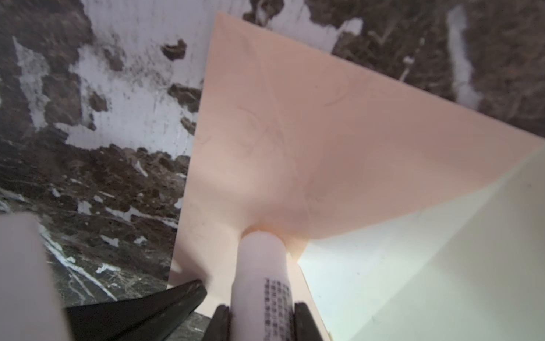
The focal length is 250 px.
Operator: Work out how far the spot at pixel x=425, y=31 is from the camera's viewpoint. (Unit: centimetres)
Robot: 7.3 centimetres
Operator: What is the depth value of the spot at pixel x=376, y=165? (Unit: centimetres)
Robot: 9.5 centimetres
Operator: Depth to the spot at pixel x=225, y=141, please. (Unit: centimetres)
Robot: 9.8 centimetres
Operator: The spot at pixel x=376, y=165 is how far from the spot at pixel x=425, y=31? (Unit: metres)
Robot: 0.043 metres
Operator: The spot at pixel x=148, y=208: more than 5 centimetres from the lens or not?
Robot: yep
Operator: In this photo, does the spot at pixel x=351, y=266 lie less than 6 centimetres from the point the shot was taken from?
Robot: nope
